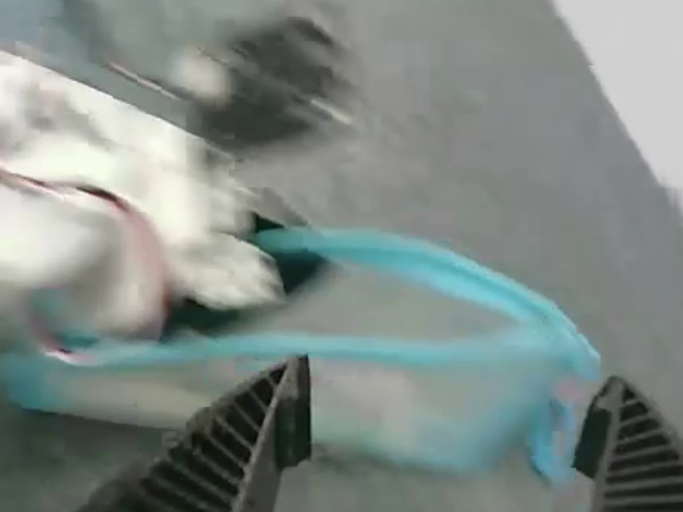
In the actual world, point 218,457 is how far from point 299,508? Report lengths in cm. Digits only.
25.3
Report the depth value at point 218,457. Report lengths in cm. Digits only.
10.7
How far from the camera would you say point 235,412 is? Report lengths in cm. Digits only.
11.8
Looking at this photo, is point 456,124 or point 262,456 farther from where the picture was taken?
point 456,124
